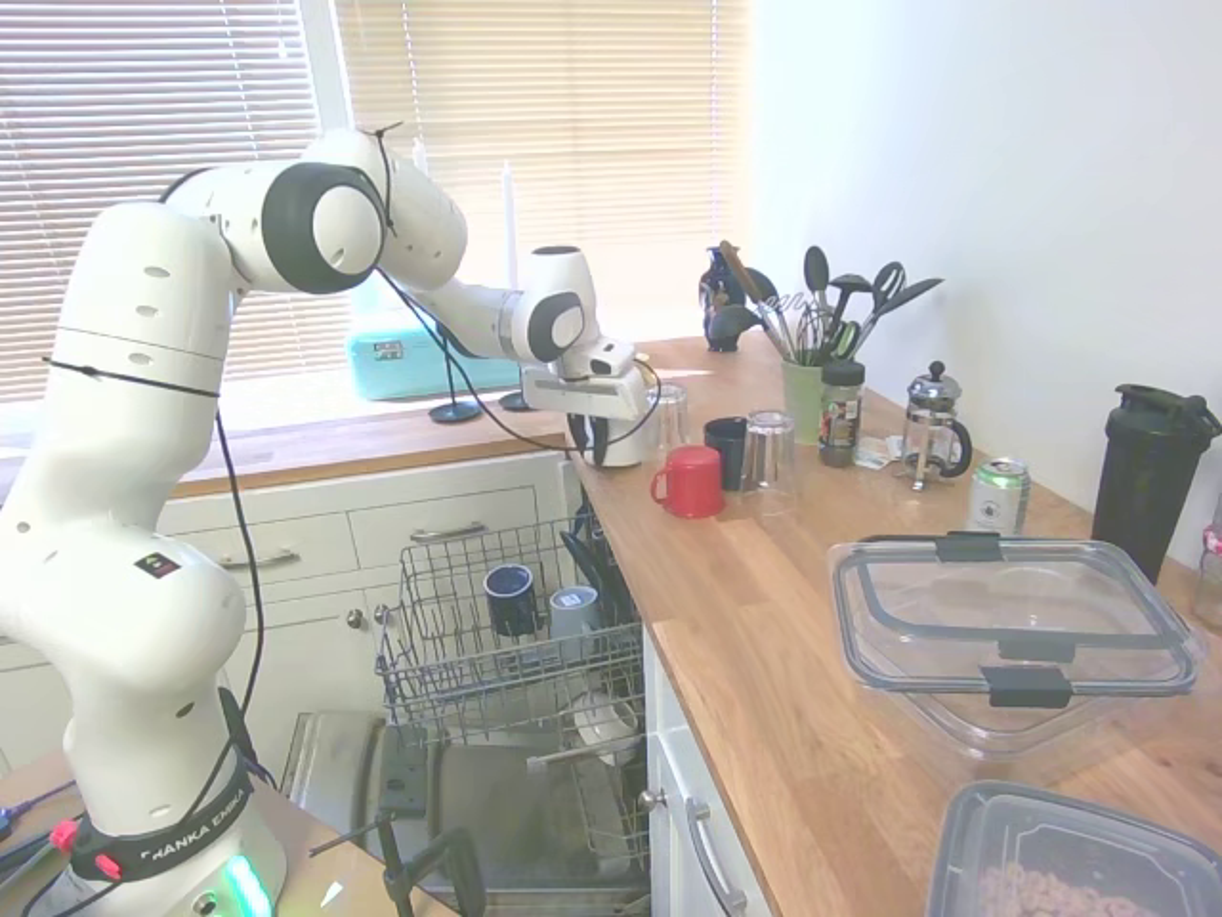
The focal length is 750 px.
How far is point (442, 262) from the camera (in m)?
0.773
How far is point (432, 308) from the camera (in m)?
0.938
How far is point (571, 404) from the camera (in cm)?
113.1
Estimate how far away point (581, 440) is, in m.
1.173
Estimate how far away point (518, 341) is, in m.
0.954
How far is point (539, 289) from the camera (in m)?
0.963
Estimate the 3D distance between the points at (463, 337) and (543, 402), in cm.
19.9
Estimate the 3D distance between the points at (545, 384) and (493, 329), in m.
0.187
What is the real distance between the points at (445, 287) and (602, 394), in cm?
27.5
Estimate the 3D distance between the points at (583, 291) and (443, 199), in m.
0.292
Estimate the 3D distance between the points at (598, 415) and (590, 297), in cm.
18.4
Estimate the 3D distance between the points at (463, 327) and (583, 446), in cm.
28.7
